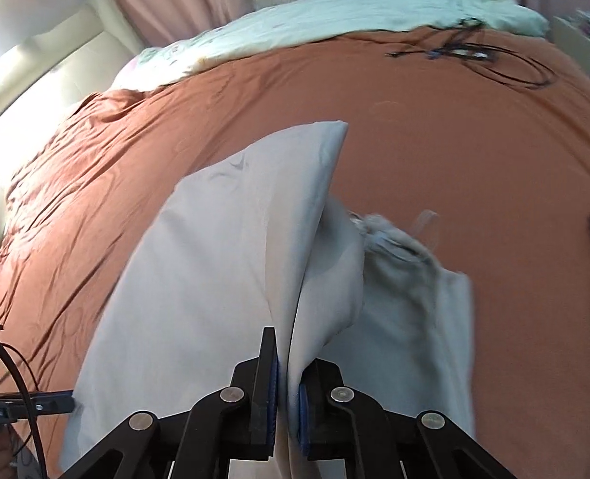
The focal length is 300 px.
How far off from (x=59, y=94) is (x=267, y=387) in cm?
140.8

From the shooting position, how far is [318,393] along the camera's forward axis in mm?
80

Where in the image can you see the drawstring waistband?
(391,235)

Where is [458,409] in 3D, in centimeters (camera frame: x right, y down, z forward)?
(9.0, 9.0, 12.7)

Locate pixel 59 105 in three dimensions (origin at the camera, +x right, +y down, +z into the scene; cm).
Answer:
(-95.3, -58.2, 87.1)

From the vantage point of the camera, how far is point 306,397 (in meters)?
0.078

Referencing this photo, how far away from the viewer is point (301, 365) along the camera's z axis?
0.090 meters

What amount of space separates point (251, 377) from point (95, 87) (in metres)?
1.478

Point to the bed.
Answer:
(506, 167)

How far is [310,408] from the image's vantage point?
0.074m

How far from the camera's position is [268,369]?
87 mm

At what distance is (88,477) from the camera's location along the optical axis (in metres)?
0.041

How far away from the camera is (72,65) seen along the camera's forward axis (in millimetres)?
896

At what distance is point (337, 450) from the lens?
0.064 metres
